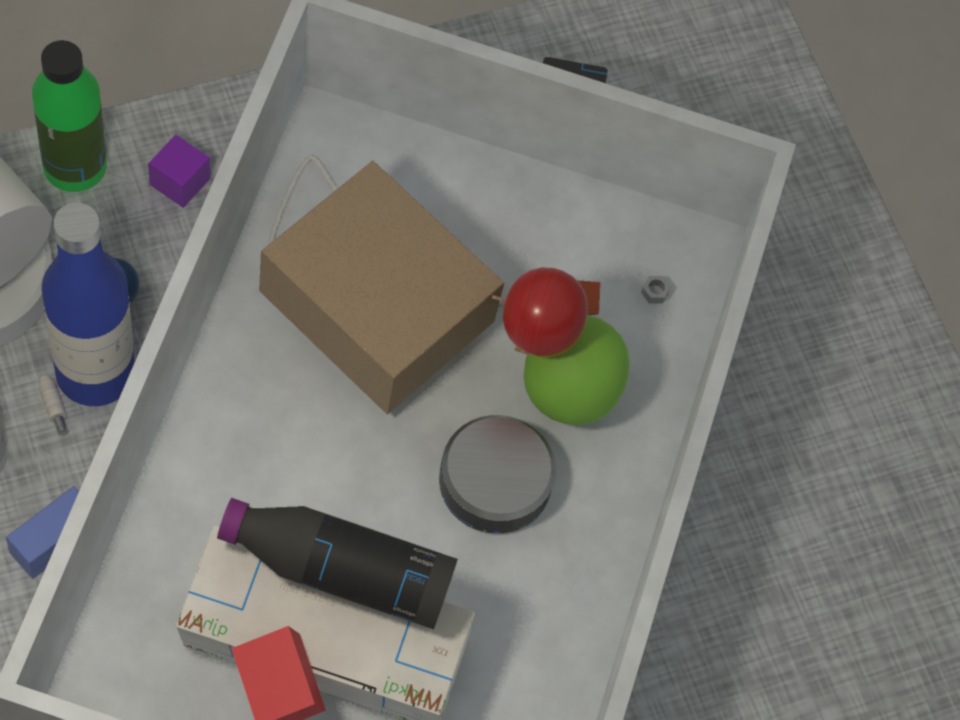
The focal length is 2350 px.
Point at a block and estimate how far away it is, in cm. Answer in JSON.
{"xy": [278, 677], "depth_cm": 158.6}
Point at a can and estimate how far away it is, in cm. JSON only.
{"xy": [497, 474], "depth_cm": 173.4}
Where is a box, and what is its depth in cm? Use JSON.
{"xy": [329, 632], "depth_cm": 162.9}
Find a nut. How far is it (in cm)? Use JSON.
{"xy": [655, 282], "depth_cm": 185.1}
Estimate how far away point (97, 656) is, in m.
1.68
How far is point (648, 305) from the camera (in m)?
1.85
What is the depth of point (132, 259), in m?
1.83
